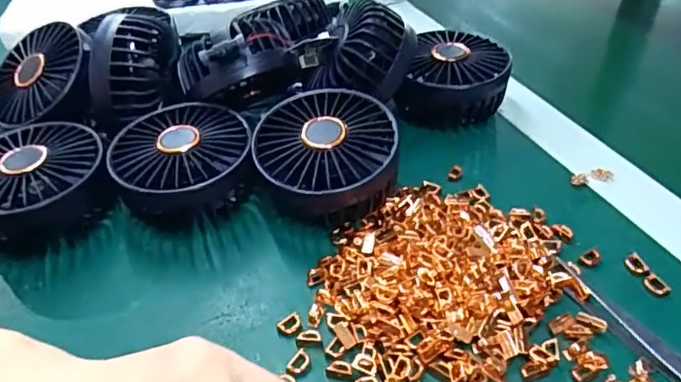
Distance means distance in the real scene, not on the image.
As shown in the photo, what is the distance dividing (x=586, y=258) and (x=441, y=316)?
0.10m

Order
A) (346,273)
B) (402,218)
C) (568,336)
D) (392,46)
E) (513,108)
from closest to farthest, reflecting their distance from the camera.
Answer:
1. (568,336)
2. (346,273)
3. (402,218)
4. (392,46)
5. (513,108)

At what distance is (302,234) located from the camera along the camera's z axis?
1.101ft

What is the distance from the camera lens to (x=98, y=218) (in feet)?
1.14

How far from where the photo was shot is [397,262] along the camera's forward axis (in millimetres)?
298

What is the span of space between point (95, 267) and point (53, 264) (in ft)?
0.08

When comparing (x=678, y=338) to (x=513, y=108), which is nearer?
(x=678, y=338)

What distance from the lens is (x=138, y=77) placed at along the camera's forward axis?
361 mm

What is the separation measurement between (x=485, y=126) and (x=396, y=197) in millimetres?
114

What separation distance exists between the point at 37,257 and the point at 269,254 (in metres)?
0.14

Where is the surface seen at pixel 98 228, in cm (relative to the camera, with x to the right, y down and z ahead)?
(-15.0, 2.3, 34.3)

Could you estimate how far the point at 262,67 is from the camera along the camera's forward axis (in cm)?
36.7

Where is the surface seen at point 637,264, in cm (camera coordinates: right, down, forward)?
(16.4, 4.1, 30.6)

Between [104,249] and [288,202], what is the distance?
11.7 cm

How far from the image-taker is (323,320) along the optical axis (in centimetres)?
28.1

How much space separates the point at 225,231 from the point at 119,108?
0.365 feet

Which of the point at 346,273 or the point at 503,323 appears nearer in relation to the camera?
the point at 503,323

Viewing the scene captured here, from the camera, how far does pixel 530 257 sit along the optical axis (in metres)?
0.31

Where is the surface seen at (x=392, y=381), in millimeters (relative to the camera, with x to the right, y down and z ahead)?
(24, 87, 254)

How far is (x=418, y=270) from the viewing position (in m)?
0.29

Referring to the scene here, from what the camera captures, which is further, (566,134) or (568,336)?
(566,134)

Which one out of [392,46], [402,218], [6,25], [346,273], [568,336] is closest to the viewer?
[568,336]

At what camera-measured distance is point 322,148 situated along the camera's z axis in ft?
1.04
